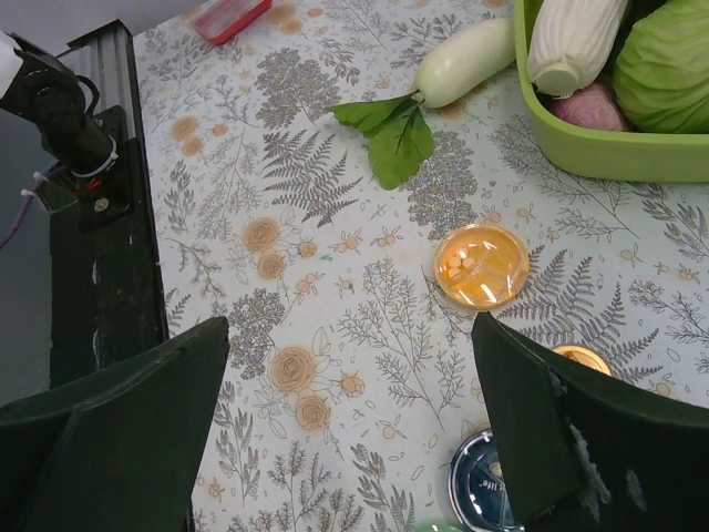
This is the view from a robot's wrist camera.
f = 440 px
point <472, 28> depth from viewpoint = 43 cm
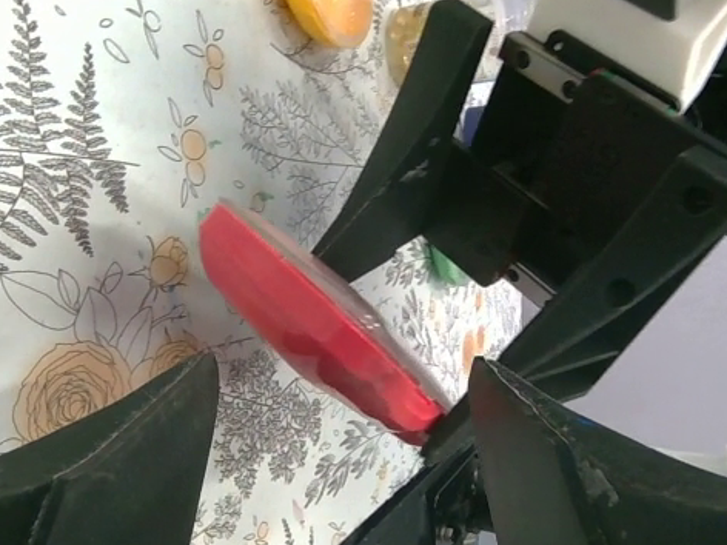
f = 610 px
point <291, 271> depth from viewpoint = 15 cm
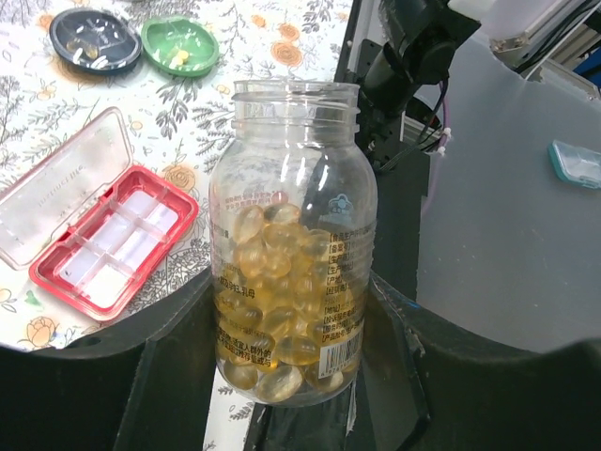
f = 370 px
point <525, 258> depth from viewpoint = 44 cm
